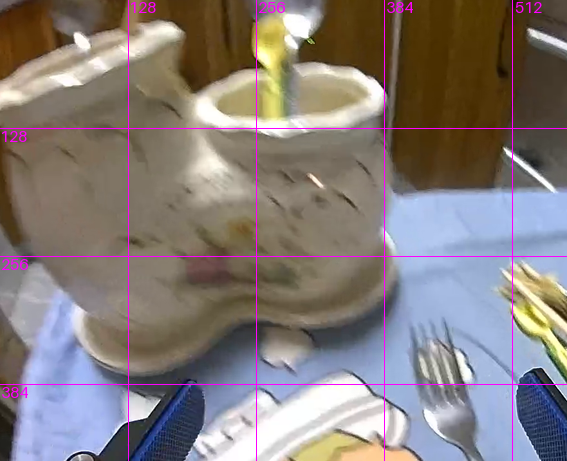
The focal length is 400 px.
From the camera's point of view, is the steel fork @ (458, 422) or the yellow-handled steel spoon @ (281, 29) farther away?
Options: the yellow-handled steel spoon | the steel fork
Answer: the yellow-handled steel spoon
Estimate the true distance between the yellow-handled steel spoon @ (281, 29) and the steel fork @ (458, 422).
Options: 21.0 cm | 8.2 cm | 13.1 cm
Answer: 21.0 cm
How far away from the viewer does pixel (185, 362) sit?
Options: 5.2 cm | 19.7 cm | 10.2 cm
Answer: 19.7 cm
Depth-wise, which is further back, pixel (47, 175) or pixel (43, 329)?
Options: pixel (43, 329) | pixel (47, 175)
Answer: pixel (43, 329)
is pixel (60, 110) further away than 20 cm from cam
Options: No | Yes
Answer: No
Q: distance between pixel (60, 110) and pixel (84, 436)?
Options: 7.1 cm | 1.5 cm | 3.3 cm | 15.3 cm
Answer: 15.3 cm
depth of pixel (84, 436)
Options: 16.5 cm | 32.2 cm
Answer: 16.5 cm
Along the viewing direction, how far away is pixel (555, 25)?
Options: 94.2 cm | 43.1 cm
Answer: 43.1 cm
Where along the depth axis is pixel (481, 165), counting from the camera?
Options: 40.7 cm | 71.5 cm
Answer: 71.5 cm
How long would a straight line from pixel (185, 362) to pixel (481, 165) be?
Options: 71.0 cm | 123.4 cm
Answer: 71.0 cm
